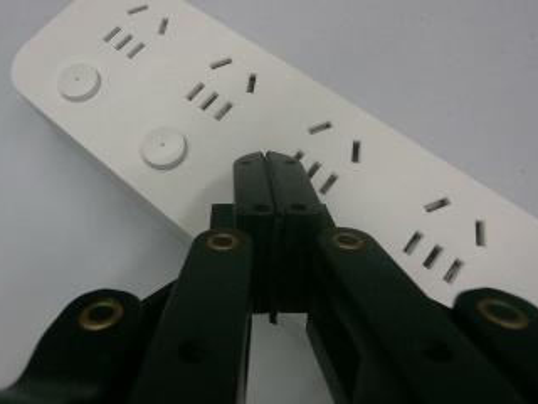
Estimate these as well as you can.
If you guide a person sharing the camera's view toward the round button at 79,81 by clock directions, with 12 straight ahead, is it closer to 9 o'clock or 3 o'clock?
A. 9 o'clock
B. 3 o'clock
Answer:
A. 9 o'clock
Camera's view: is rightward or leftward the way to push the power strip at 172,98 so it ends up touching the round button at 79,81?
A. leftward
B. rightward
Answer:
A. leftward
